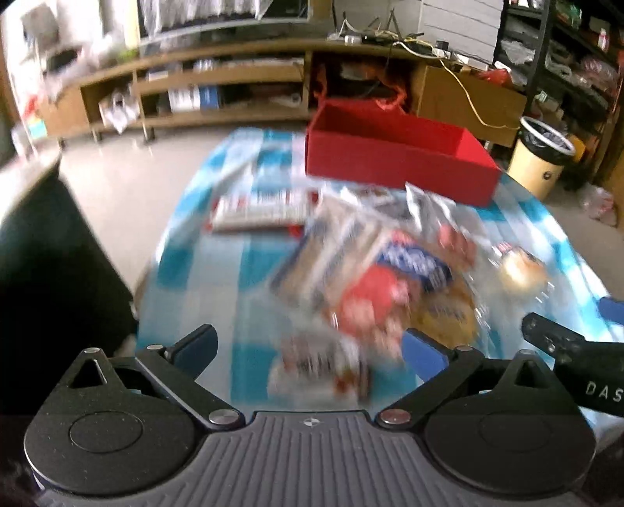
Question: Along the viewing direction, how far away is the small pouch near (316,365)? Answer in a sentence.
Answer: The camera sees the small pouch near (316,365) at a depth of 23.4 centimeters.

Question: Find the depth of point (161,341). Answer in a sentence.
Answer: The camera depth at point (161,341) is 24.5 centimeters.

Question: In this picture, how far from the camera is the flat packet near (259,209)? Answer in a sentence.
Answer: The camera depth at the flat packet near (259,209) is 33.6 centimeters.

